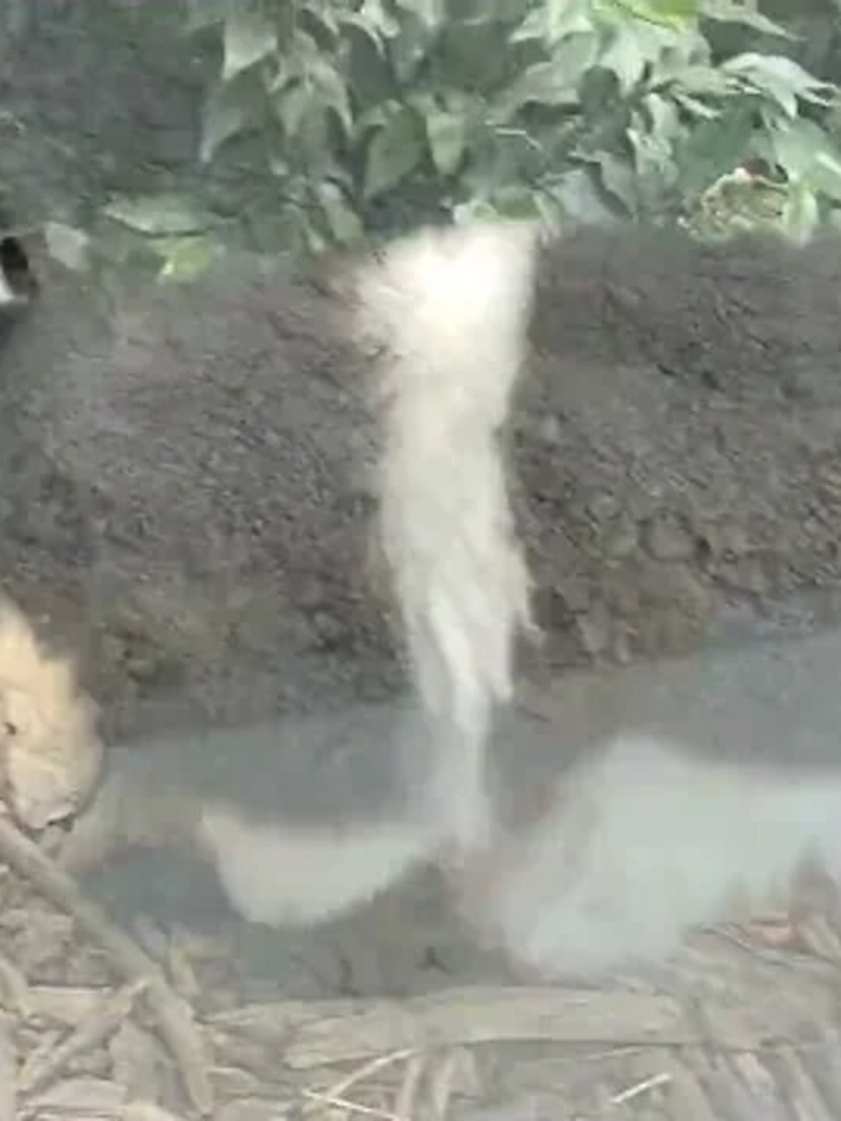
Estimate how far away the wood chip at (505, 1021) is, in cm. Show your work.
Edge pixels: (227, 1033), (801, 1010)
Actual size ≈ 16.1 cm
Apparent size = √((801 - 227)² + (1033 - 1010)²) = 574 px
Focal length ≈ 5910 px
Depth = focal length · actual size / apparent size = 5910 · 16.1 / 574 = 165.8 cm
